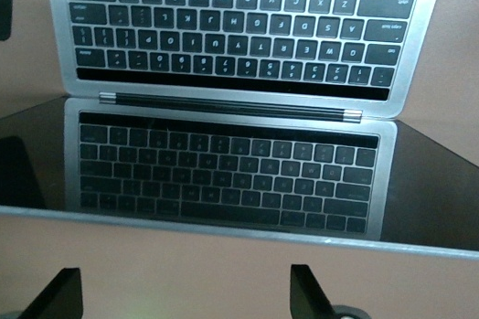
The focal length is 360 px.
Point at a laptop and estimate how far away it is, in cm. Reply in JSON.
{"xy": [239, 51], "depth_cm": 29.7}
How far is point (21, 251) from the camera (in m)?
0.438
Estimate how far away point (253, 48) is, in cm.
29.5
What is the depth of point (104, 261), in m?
0.433
